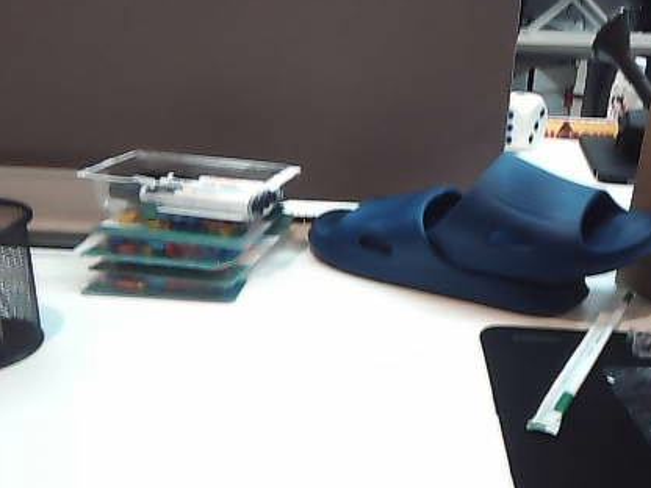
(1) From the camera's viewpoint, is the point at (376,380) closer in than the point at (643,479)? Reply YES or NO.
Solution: NO.
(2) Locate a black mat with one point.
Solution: (607,473)
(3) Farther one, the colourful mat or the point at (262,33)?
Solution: This image doesn't seem to have a colourful mat in it.
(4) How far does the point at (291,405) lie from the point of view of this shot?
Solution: Roughly 45.7 cm from the viewpoint.
